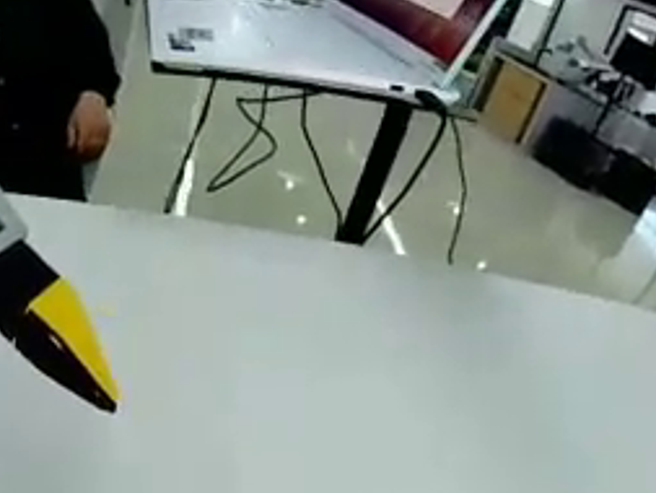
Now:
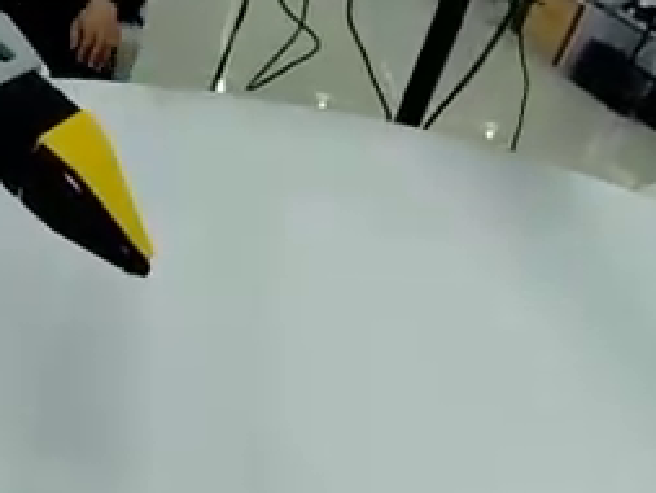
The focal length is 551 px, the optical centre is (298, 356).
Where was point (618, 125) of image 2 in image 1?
[579, 200]
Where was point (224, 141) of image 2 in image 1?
[182, 263]
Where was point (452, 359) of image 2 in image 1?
[373, 464]
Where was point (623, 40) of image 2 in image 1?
[584, 115]
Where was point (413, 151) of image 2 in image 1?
[360, 271]
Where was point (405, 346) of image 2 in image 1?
[332, 454]
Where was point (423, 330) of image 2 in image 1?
[349, 440]
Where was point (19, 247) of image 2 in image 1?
[4, 365]
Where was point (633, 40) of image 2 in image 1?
[595, 114]
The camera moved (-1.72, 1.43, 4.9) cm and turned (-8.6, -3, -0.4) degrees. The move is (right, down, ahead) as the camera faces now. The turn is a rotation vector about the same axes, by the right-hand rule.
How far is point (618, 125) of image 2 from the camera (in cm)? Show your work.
Same point in image 1: (579, 200)
Lens distortion: too large to triangulate
Depth ≈ 338.7 cm
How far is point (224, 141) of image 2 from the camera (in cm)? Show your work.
Same point in image 1: (182, 263)
Lens distortion: too large to triangulate
Depth ≈ 37.0 cm
